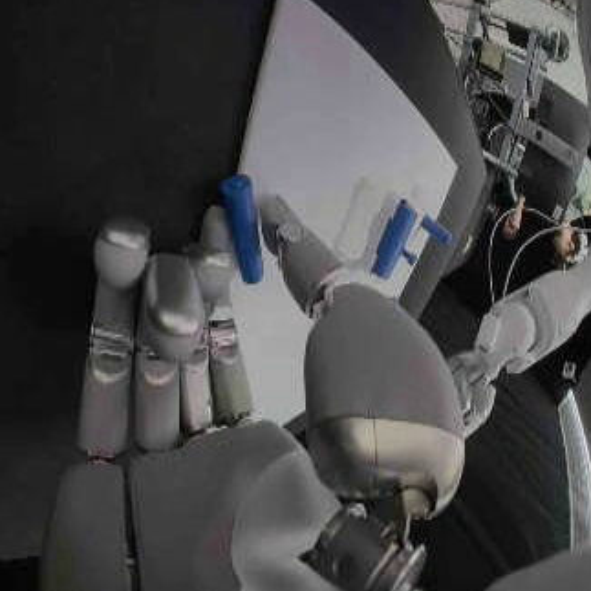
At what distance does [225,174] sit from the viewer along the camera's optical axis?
4.59 inches

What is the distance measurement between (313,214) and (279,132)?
5.9 cm

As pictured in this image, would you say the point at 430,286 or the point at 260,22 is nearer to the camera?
the point at 260,22

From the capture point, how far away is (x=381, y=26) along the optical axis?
0.123 meters

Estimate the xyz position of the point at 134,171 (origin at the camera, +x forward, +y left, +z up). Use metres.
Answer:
(0.085, 0.069, 0.044)

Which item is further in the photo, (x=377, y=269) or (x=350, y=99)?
(x=377, y=269)

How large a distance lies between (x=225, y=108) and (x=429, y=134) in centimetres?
23.2

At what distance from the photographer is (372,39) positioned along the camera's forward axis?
124 mm

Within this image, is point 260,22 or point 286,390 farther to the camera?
point 286,390

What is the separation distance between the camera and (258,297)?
175 millimetres

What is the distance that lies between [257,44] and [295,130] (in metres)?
0.044

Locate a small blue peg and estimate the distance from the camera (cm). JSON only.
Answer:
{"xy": [246, 227], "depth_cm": 12.1}

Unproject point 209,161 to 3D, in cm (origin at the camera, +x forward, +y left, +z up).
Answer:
(10.7, 4.1, 5.3)

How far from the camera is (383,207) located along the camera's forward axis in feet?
0.751

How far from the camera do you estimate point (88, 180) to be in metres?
0.073

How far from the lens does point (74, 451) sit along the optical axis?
13.8 centimetres

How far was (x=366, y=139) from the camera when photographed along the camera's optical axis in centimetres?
16.6

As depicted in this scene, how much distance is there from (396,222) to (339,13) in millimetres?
144
